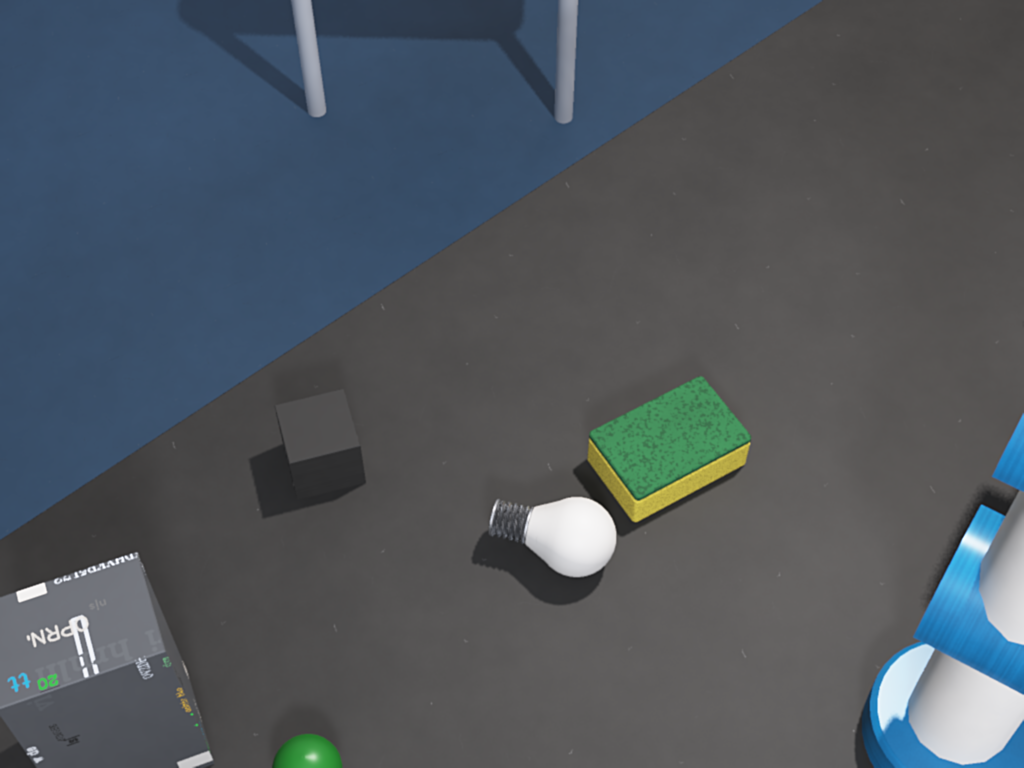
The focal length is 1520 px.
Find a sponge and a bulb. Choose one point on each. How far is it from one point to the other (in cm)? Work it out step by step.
Sponge: pixel (668, 448), depth ≈ 103.9 cm
Bulb: pixel (560, 533), depth ≈ 98.6 cm
Difference in the image plane ≈ 9.2 cm
Depth difference = 103.9 − 98.6 = 5.3 cm
Distance = √(difference in the image plane² + depth difference²) = √(9.2² + 5.3²) = 10.6 cm
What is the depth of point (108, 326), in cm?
210.3
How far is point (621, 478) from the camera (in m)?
1.026
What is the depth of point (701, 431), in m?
1.047
